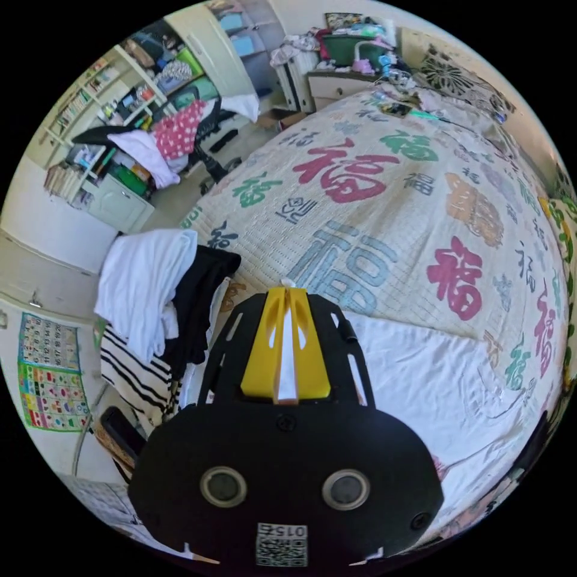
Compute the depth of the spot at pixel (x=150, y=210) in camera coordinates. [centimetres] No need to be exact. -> It's about 122 cm away.
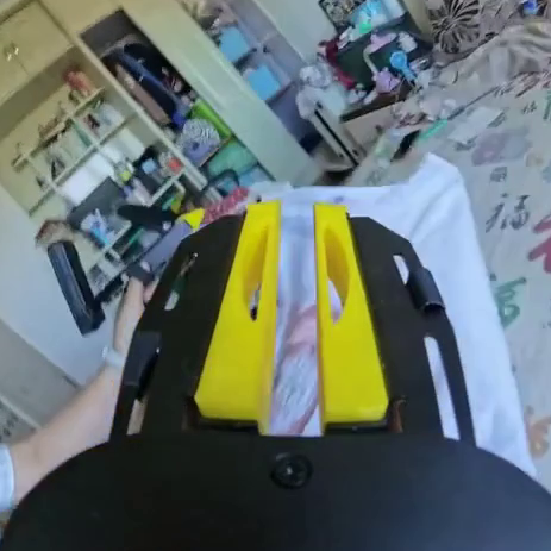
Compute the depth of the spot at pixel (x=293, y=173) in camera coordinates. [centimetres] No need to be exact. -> It's about 259 cm away.
